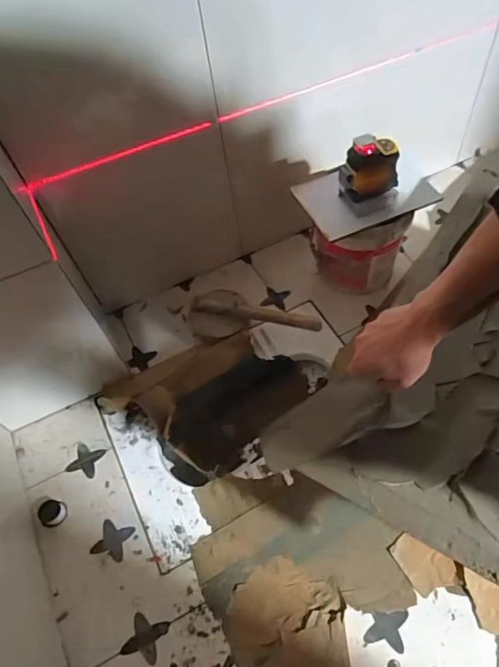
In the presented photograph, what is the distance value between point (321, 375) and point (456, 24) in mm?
1008

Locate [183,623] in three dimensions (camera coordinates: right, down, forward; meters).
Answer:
(-0.122, 0.556, 0.785)

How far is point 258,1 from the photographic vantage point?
3.975 feet

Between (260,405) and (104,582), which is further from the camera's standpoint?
(260,405)

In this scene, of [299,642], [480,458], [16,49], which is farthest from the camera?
[16,49]

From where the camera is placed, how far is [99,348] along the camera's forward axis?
117.9 cm

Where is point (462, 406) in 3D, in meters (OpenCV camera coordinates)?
(0.313, 0.112, 0.606)

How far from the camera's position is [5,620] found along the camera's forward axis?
0.784m

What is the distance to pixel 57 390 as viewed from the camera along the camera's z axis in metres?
1.124

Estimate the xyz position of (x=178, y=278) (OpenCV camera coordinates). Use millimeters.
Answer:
(-196, -139, 1325)

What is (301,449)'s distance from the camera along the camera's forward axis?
0.586 metres

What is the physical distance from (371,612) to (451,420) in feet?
1.416

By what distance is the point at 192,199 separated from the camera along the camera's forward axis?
116.1 centimetres

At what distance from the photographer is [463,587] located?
0.749 meters

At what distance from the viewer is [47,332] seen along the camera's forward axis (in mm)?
1092

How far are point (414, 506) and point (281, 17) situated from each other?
1295mm

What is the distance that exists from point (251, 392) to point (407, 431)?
1.926 feet

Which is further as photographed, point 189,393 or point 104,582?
point 189,393

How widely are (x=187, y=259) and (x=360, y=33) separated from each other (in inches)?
31.47

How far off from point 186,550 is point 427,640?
0.489 m

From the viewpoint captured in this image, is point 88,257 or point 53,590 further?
point 88,257

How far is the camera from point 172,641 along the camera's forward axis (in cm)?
77.3

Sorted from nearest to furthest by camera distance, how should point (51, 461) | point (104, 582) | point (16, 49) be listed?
point (104, 582)
point (51, 461)
point (16, 49)
